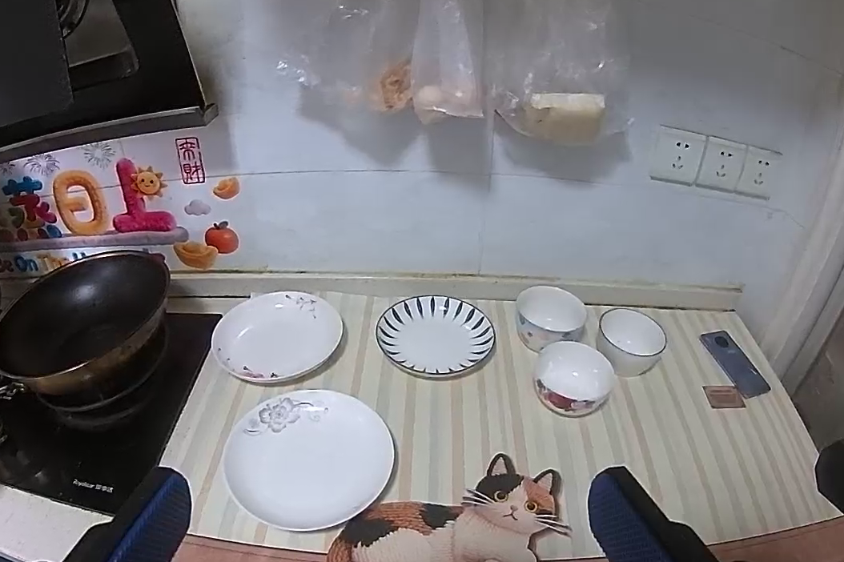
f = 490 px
Q: For my lab report, what is the width of the larger white plate @ (310, 457), in cm? A rough figure will do.
A: 22
Q: Say which is nearer to the lens: the larger white plate @ (310, 457) or the plain white bowl @ (630, 338).
A: larger white plate
Q: Compute the depth of the pan @ (70, 338) in camera coordinates. In cm, please. A rough figure will do.
A: 69
